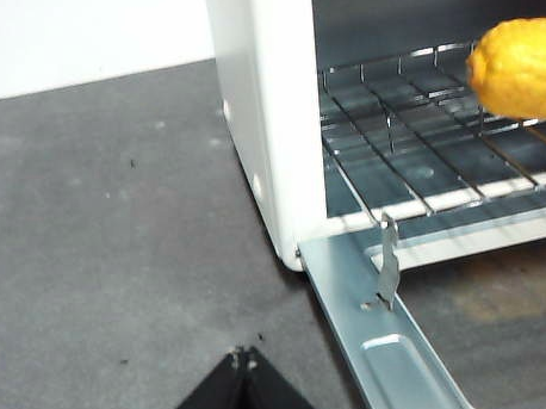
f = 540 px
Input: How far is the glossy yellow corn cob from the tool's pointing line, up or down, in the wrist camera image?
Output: 7 cm up
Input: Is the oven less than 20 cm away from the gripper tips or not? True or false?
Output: false
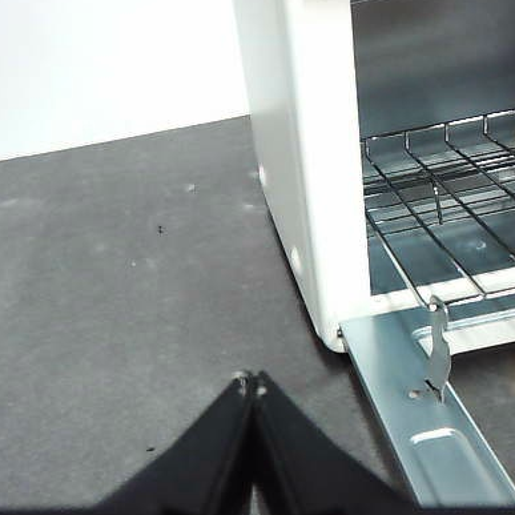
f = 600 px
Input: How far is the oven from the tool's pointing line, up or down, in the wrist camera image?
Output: 6 cm up
